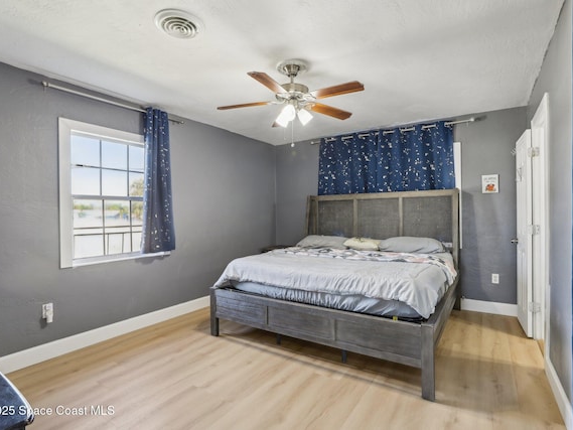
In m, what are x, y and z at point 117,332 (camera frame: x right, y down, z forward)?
(-1.73, 1.21, 3.32)

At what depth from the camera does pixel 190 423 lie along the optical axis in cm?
192

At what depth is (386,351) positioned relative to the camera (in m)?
2.27

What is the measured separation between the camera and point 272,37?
2.22m

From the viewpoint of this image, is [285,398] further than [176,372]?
No

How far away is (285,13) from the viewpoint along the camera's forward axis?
1.97 meters

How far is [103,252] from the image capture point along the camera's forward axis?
352 centimetres

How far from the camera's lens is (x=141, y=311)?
356 centimetres

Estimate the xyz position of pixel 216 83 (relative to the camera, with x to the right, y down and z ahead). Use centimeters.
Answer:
(-66, -124, 300)

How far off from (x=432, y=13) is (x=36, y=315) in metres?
3.81

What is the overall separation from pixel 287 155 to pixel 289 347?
3351 mm

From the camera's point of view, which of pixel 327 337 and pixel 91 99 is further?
pixel 91 99

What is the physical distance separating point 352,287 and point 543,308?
1.74 m

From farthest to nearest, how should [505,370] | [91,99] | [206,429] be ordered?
[91,99], [505,370], [206,429]

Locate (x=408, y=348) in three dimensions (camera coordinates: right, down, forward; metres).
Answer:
(0.86, 0.94, 2.19)

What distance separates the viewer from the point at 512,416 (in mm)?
1862

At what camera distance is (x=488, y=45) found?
2283mm

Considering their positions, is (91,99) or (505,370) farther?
(91,99)

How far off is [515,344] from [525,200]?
136cm

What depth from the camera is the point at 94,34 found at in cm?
224

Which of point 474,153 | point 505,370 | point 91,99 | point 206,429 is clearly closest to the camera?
point 206,429

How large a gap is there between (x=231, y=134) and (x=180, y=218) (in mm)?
1500

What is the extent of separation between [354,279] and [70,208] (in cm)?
265
